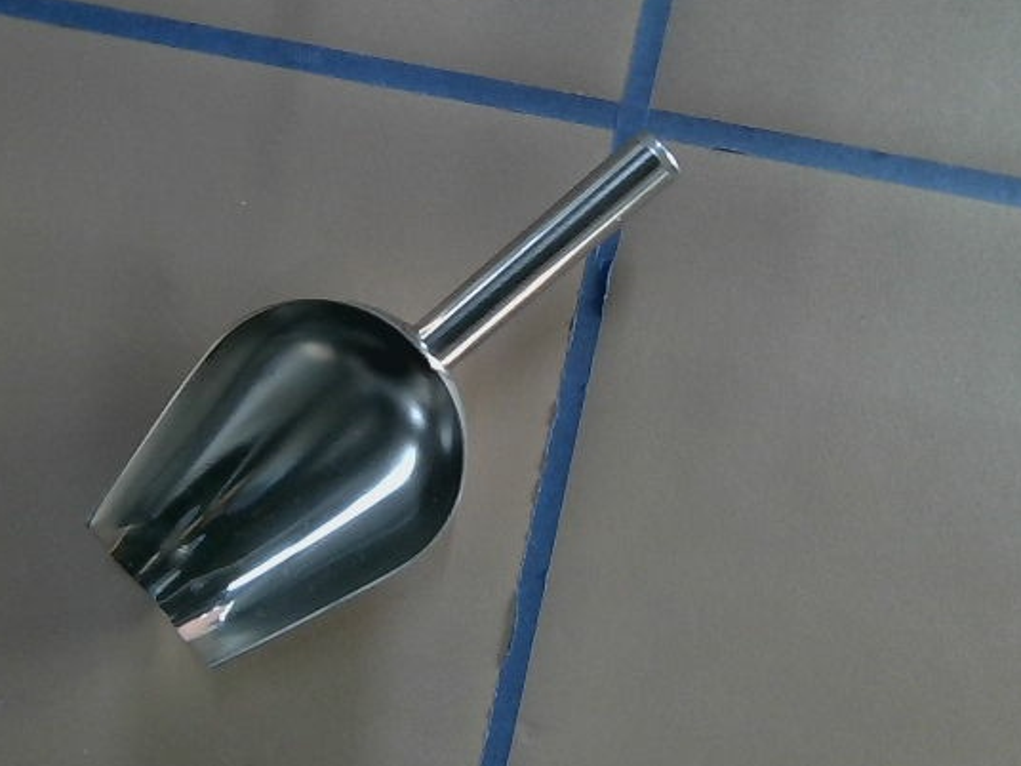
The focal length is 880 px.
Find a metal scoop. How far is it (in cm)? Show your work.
Location: (301, 471)
Edges: (143, 587), (676, 161)
Apparent size = √((676 - 143)² + (587 - 161)²) = 682 px
Actual size ≈ 23.8 cm
Depth = focal length · actual size / apparent size = 880 · 23.8 / 682 = 30.7 cm
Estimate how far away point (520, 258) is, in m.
0.28
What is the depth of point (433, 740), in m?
0.33
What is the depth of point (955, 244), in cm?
31.5
